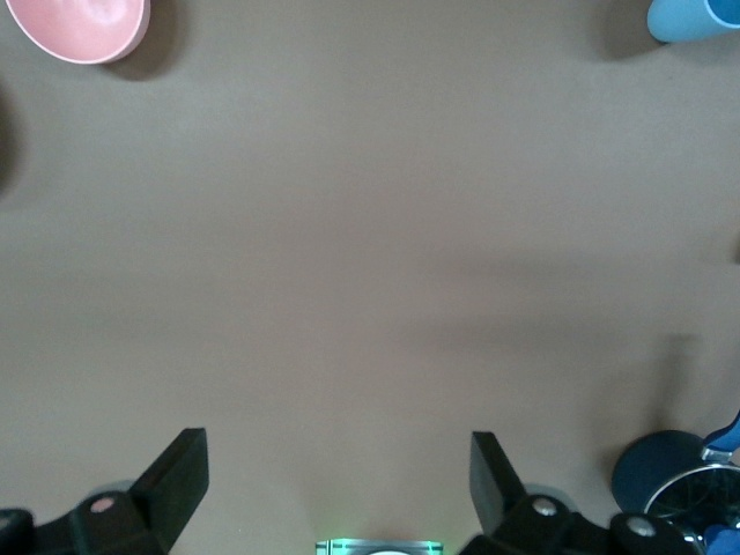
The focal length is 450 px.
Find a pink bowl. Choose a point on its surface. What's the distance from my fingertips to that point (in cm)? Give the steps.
Where the fingertips would meet: at (343, 442), depth ≈ 16.4 cm
Pink bowl: at (81, 31), depth ≈ 47.9 cm
Forward = object depth − fingertip depth = 47.9 − 16.4 = 31.5 cm
Right of the fingertips ≈ -30.4 cm
Down from the fingertips ≈ -32.7 cm
Straight-line distance = √(forward² + right² + down²) = √(31.5² + (-30.4)² + (-32.7)²) = 54.6 cm
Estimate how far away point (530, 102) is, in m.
0.52
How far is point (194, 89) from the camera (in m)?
0.51
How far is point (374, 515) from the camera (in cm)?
66.7
